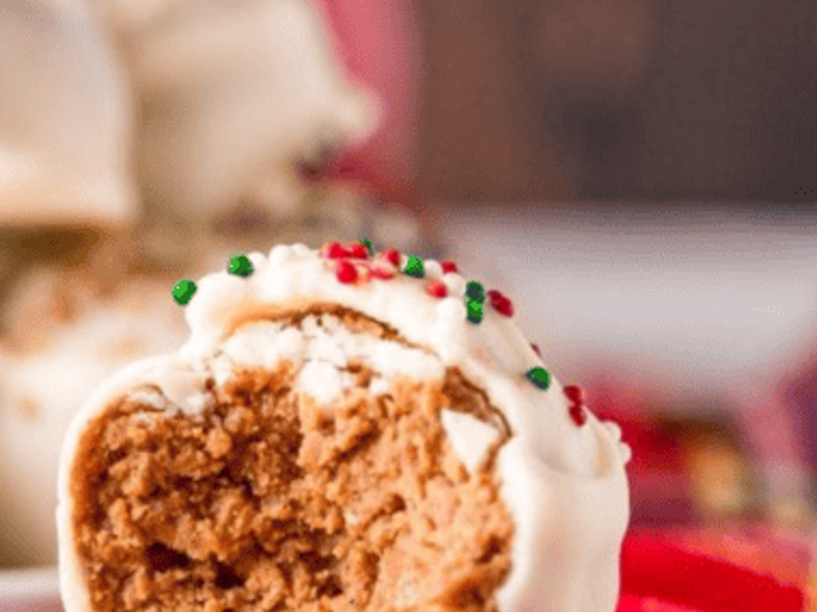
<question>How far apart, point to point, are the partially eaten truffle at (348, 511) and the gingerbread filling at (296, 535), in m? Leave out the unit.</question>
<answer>0.005</answer>
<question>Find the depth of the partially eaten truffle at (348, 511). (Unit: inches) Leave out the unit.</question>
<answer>8.1</answer>
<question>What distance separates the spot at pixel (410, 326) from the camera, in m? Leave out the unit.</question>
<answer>0.200</answer>
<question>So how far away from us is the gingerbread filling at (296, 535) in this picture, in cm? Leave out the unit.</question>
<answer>20.8</answer>
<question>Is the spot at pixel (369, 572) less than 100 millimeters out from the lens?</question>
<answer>Nope.</answer>
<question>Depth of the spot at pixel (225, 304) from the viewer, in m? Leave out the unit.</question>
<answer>0.206</answer>
